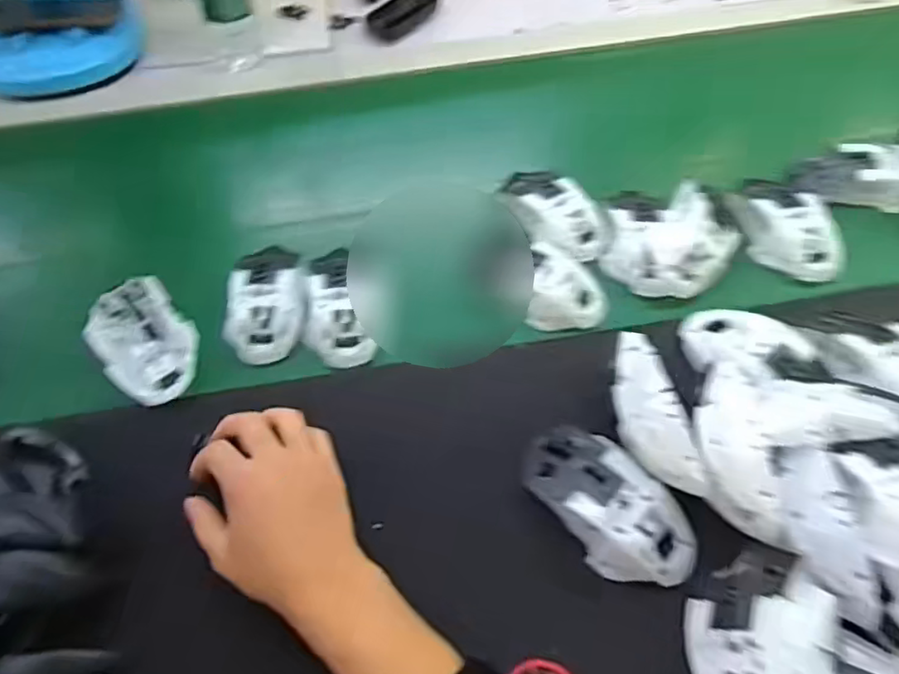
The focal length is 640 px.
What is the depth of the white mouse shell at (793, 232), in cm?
56.7
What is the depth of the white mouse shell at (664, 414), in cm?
42.7
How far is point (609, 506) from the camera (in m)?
0.402
